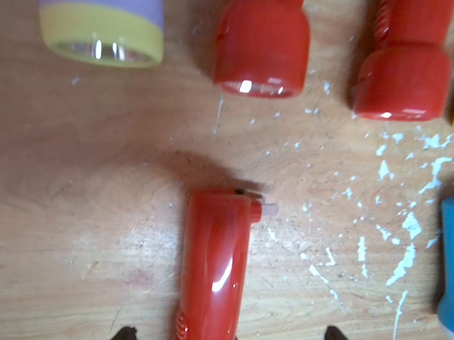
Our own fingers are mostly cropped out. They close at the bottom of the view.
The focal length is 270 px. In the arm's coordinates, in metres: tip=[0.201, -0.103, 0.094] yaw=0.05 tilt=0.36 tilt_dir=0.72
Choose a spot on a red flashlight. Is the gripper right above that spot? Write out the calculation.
Red flashlight: pixel (209, 271)
Spot straight below the gripper: (203, 272)
Error right in the picture ~ 0.003 m
Error up in the picture ~ 0.000 m
Picture right, in the arm's axes = (cos(yaw), sin(yaw)) = (cos(0.05), sin(0.05)) = (0.999, 0.050)
Picture up, in the arm's axes = (-sin(yaw), cos(yaw)) = (-0.050, 0.999)
Move = error right * picture right + error up * picture up = 0.003 * (0.999, 0.050) + 0.000 * (-0.050, 0.999) = (0.003, 0.000) m
New position = tip + move = (0.201, -0.103) + (0.003, 0.000) = (0.204, -0.103) m
Distance to move = sqrt(0.003**2 + 0.000**2) = 0.003 m
Lined up (within 0.02 m)? 0.003 < 0.02, so yes
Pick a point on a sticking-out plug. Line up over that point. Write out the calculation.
Sticking-out plug: pixel (268, 208)
Spot straight below the gripper: (203, 272)
Error right in the picture ~ 0.051 m
Error up in the picture ~ 0.017 m
Picture right, in the arm's axes = (cos(yaw), sin(yaw)) = (cos(0.05), sin(0.05)) = (0.999, 0.050)
Picture up, in the arm's axes = (-sin(yaw), cos(yaw)) = (-0.050, 0.999)
Move = error right * picture right + error up * picture up = 0.051 * (0.999, 0.050) + 0.017 * (-0.050, 0.999) = (0.050, 0.020) m
New position = tip + move = (0.201, -0.103) + (0.050, 0.020) = (0.251, -0.083) m
Distance to move = sqrt(0.050**2 + 0.020**2) = 0.054 m
Lined up already (within 0.02 m)? 0.054 >= 0.02, so no
